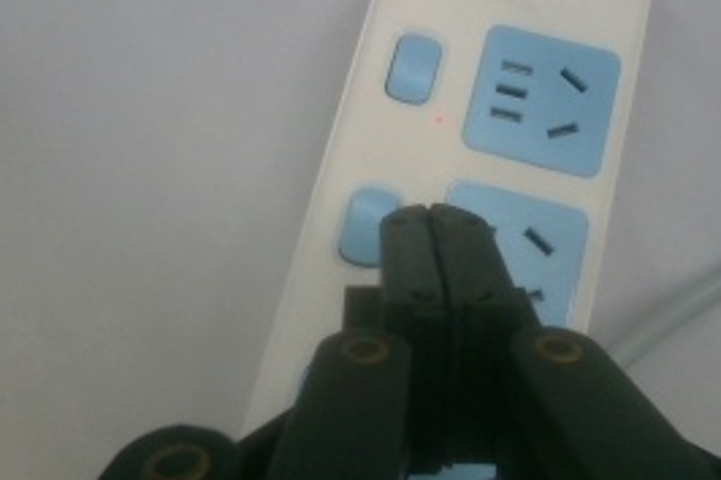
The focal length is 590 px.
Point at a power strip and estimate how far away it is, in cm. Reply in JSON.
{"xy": [481, 145], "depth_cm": 14.5}
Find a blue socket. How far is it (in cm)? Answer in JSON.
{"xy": [521, 248], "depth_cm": 14.0}
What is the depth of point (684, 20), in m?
0.183
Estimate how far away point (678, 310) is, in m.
0.161
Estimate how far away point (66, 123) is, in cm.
17.8
